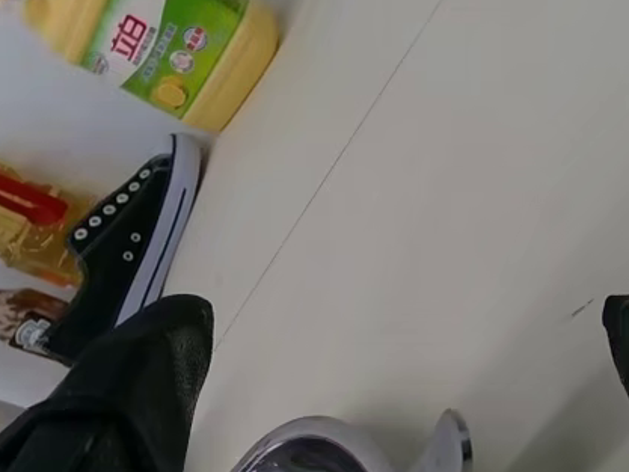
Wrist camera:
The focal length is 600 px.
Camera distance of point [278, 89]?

approximately 50.0 centimeters

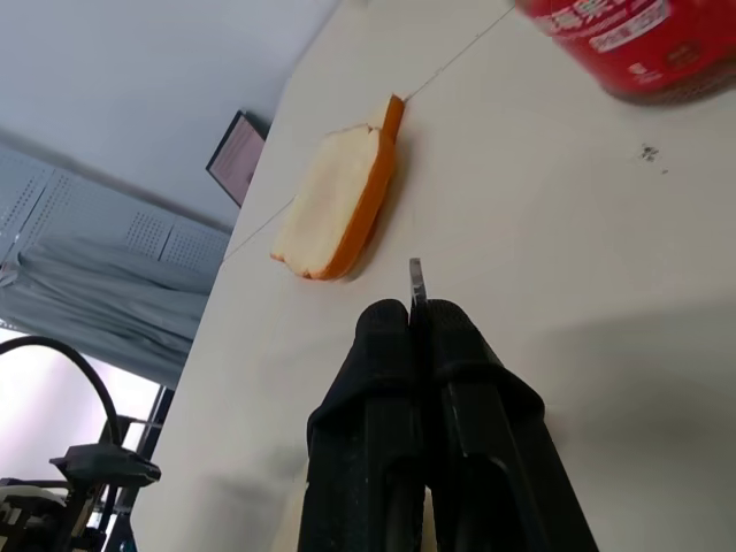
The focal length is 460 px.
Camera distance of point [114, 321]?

approximately 125.1 centimeters

